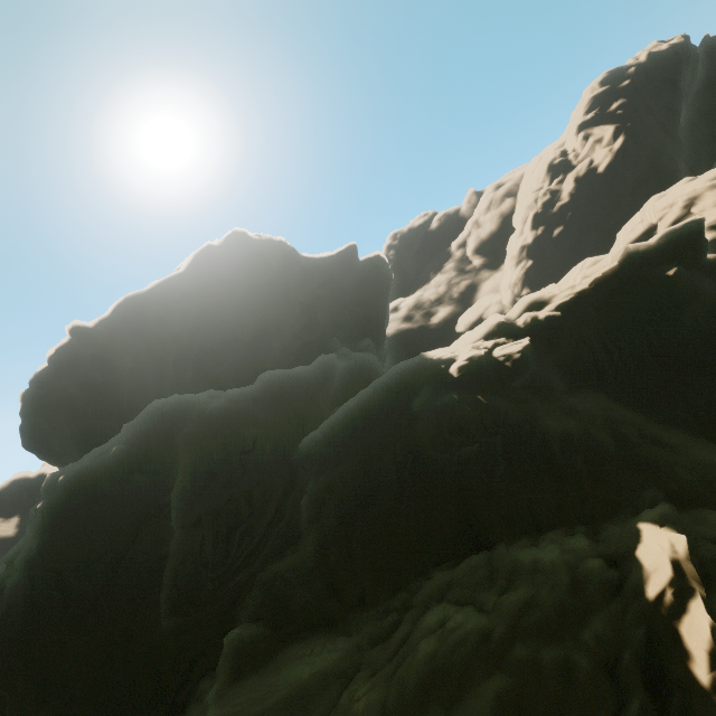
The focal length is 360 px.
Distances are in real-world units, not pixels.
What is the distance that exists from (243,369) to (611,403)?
31.6m

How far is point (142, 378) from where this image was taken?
37.9m

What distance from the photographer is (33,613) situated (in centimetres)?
1653

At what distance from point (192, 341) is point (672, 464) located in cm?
3665

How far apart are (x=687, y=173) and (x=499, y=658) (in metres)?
77.5

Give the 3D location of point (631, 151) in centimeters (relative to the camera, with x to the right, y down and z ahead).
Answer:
(4066, -3068, 5322)

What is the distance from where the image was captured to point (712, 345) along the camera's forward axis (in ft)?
61.4

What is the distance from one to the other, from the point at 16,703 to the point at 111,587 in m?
4.93

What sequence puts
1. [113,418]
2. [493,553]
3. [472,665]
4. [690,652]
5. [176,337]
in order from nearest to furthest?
[690,652] < [472,665] < [493,553] < [176,337] < [113,418]

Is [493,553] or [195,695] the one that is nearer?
[493,553]

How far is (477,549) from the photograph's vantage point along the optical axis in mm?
16219

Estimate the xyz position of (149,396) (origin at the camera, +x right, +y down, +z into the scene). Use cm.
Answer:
(-2215, 410, 3800)

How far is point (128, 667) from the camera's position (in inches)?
693

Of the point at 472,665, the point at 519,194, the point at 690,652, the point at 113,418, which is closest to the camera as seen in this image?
the point at 690,652

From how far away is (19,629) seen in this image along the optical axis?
16.1 metres

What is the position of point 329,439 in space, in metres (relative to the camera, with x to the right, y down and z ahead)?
(-1.55, 4.41, 19.47)

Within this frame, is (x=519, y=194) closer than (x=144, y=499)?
No

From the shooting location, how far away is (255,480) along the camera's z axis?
1922 cm

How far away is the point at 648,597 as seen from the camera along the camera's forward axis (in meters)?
9.41

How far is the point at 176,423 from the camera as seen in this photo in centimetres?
2053

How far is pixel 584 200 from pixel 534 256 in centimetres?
1084

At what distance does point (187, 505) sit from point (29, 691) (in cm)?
974

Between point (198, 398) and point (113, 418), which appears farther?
point (113, 418)
